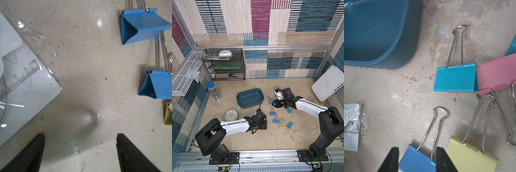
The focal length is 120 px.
Q: left or right of the gripper, the yellow clip located at 472,160?
A: right
Q: How far is the blue clip located at 420,164 beyond where the jaws currently end, along the gripper axis, in millimeters?
A: 41
Q: What move in the plane at right angles to the fingers makes the tool tip face the blue clip located at 420,164 head-on, in millimeters? Use signs: + is right and up.
A: (4, -75)
Q: How far forward along the approach axis does the yellow clip located at 472,160 sit relative to the gripper's fingertips, in millimeters?
A: 24
Q: camera image wise should i go up or down to be aiming at the yellow clip located at 472,160
A: down
